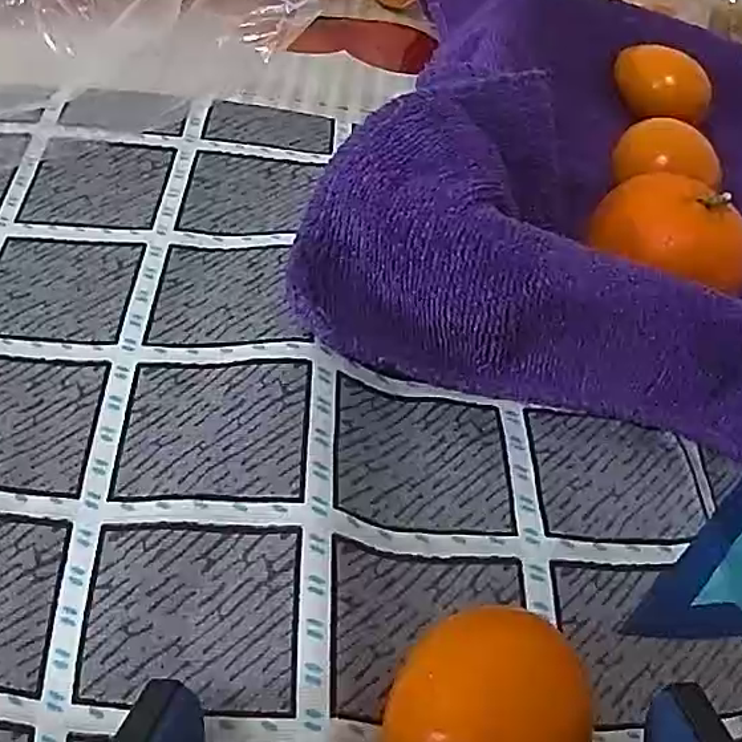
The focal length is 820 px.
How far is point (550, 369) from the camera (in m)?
0.171
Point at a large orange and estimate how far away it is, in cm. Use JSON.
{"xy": [489, 726], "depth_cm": 10.5}
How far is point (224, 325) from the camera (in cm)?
17.0
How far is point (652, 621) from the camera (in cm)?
15.0
